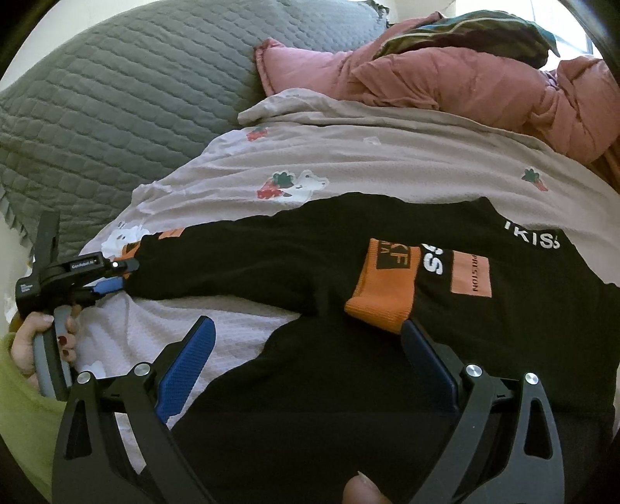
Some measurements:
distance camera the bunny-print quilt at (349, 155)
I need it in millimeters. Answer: 355 millimeters or so.
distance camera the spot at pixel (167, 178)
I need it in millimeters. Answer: 411 millimeters or so.
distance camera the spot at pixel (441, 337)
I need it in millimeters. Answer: 141 millimeters or so.
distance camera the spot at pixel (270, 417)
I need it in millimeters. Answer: 122 millimeters or so.
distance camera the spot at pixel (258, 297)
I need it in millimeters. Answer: 202 millimeters or so.
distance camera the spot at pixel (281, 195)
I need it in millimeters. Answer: 322 millimeters or so.
